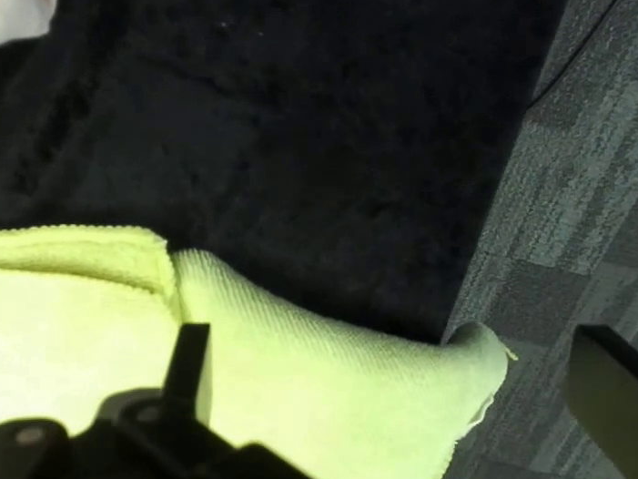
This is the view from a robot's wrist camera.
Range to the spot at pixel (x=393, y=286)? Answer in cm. ~24.8 centimetres.
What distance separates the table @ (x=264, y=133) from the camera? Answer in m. ~0.218 metres.
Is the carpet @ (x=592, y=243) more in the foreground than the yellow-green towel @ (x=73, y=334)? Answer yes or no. No.
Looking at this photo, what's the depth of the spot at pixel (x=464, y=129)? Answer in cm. ~22.1 centimetres.
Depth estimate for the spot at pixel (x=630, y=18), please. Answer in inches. ~43.0 inches.
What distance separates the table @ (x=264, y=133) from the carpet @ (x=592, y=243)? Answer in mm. ~1207 millimetres.
